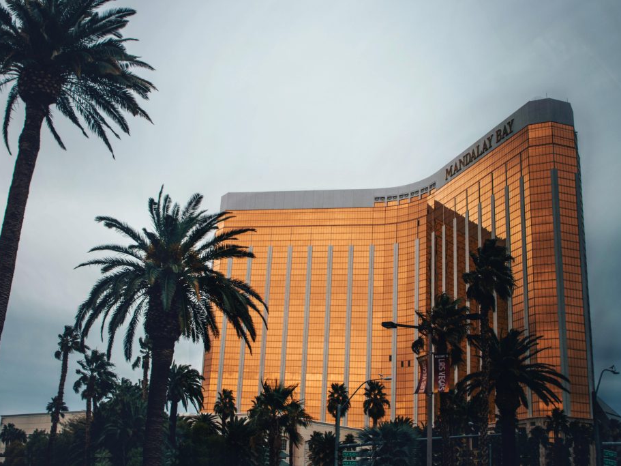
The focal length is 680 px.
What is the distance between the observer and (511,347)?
162 ft

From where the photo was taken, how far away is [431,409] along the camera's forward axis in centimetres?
3626

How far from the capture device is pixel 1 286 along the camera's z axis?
28.8 meters

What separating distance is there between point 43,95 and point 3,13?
395 centimetres

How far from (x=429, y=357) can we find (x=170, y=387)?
1642 inches

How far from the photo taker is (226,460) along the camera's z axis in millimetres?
60580

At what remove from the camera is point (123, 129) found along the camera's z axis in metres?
35.5

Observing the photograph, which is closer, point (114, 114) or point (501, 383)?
point (114, 114)

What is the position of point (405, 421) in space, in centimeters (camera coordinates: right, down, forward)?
(969, 1925, 6997)

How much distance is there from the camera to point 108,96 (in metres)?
34.6

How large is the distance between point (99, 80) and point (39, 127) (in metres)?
3.75

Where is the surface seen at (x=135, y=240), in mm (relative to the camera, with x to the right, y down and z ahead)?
(-9560, 414, 37524)

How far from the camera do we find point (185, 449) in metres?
62.8

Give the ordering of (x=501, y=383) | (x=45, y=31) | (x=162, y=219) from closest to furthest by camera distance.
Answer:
1. (x=45, y=31)
2. (x=162, y=219)
3. (x=501, y=383)

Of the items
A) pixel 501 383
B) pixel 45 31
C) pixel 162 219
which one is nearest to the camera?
pixel 45 31

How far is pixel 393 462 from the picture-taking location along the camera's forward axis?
5183cm

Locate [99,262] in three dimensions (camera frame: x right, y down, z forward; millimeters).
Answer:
(-11355, 1578, 36810)

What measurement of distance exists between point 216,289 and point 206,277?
0.93 metres

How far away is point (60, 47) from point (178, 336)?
15462 millimetres

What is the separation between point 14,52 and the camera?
99.1 ft

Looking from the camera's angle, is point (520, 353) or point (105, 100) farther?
point (520, 353)

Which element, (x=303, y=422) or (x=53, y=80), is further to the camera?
(x=303, y=422)

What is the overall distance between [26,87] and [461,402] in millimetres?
60878
